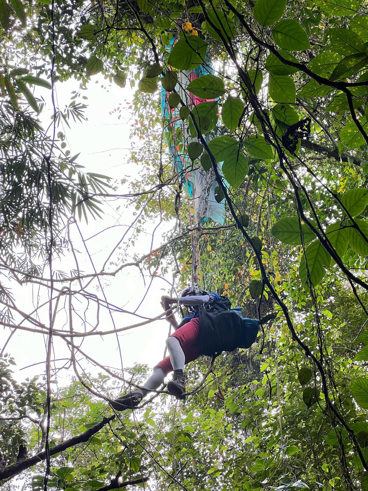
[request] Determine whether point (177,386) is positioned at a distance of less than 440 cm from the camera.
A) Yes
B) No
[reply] A
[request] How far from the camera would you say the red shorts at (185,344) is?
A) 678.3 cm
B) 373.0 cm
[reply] B
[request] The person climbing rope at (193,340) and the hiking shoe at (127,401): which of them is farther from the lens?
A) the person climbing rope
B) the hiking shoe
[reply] A
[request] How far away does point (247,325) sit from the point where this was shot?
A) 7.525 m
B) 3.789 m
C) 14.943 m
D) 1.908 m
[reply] B
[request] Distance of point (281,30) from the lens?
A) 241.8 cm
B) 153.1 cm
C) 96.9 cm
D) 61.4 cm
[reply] B
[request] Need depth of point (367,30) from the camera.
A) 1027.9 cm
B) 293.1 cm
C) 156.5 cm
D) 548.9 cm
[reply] C
